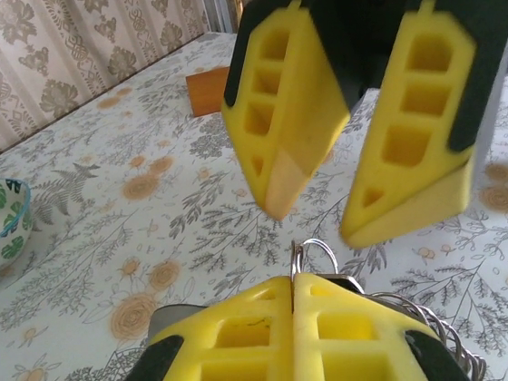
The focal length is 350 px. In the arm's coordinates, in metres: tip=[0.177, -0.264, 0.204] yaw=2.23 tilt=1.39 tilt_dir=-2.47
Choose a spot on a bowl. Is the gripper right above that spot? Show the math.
Bowl: pixel (6, 208)
Spot straight below the gripper: below the image
Offset right in the image ≈ -0.331 m
Offset up in the image ≈ 0.226 m
Image right, in the arm's axes = (cos(yaw), sin(yaw)) = (cos(2.23), sin(2.23)) = (-0.612, 0.790)
Image up, in the arm's axes = (-sin(yaw), cos(yaw)) = (-0.790, -0.612)
Move = offset right · image right + offset up · image up = -0.331 · (-0.612, 0.790) + 0.226 · (-0.790, -0.612) = (0.024, -0.400) m
Goal = tip + move = (0.177, -0.264) + (0.024, -0.400) = (0.201, -0.664) m
Distance to move = √(0.024² + (-0.400)²) = 0.401 m
Lined up (within 0.02 m)? 0.401 ≥ 0.02, so no
